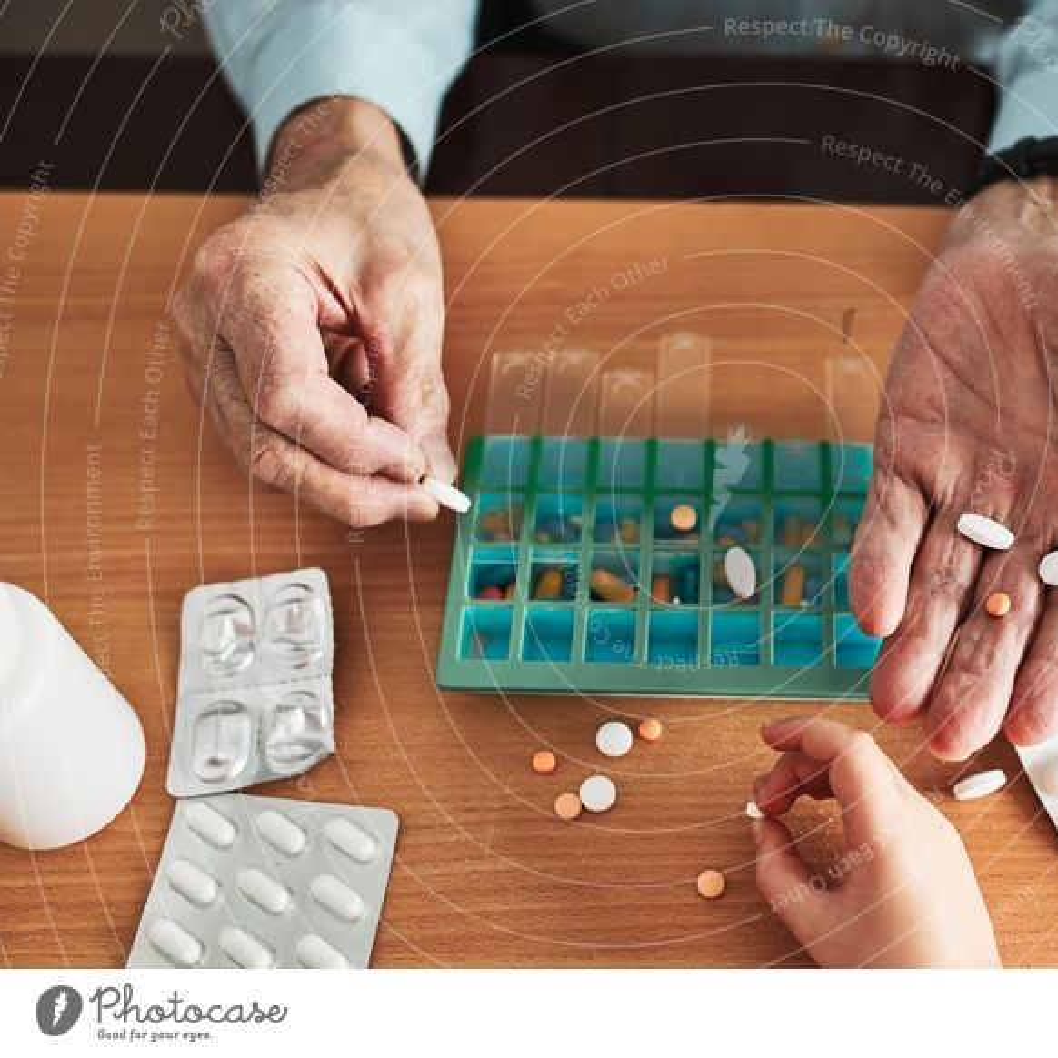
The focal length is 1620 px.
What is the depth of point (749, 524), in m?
0.64
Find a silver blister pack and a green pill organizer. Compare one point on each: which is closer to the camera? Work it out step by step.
Silver blister pack: pixel (266, 886), depth ≈ 56.4 cm
Green pill organizer: pixel (655, 568), depth ≈ 62.7 cm
Compare the depths: 56.4 < 62.7
Answer: silver blister pack
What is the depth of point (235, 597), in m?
0.62
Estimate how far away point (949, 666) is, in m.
0.59
